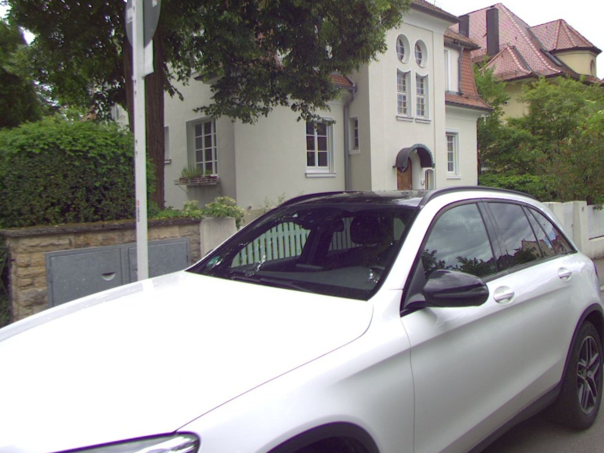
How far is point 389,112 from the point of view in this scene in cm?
1593

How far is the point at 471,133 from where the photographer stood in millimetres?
21131

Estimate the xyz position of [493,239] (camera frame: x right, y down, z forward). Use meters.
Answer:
(1.11, 0.07, 2.87)

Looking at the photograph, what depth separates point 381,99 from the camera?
51.2 feet

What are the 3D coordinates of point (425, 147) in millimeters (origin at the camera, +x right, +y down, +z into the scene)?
(4167, -2593, 16609)

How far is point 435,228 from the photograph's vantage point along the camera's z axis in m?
2.48

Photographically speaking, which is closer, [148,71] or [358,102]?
[148,71]

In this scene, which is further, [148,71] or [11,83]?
[11,83]

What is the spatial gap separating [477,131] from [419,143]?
6538mm

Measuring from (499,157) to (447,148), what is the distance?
6.88 m

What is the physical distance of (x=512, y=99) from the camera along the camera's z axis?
89.5 feet

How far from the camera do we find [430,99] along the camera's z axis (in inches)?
688

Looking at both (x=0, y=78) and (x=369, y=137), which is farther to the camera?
(x=369, y=137)

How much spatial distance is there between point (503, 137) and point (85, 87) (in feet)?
62.1

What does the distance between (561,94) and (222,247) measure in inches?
925

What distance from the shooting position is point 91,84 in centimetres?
1176

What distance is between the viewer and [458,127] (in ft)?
67.1

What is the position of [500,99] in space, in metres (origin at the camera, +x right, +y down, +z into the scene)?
(9.64, -5.93, 23.86)

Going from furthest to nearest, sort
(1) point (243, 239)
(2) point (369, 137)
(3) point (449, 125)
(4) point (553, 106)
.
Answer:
(4) point (553, 106)
(3) point (449, 125)
(2) point (369, 137)
(1) point (243, 239)

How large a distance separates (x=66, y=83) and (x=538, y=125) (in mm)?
21945

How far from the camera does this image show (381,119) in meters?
15.6

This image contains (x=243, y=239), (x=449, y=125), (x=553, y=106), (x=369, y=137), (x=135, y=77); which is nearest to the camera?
(x=243, y=239)

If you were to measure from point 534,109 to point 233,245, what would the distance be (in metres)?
24.6
